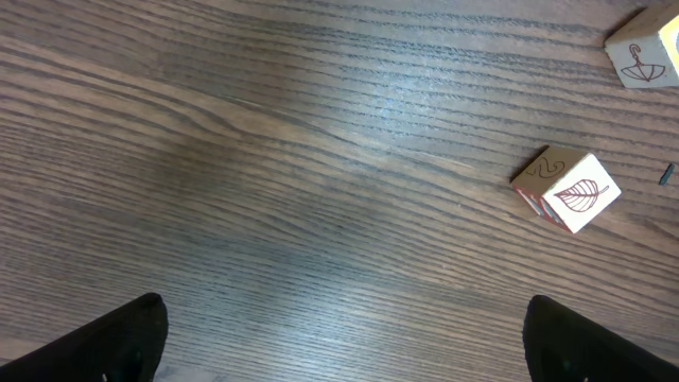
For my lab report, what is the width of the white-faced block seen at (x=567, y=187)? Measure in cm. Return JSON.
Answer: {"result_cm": 3.7}
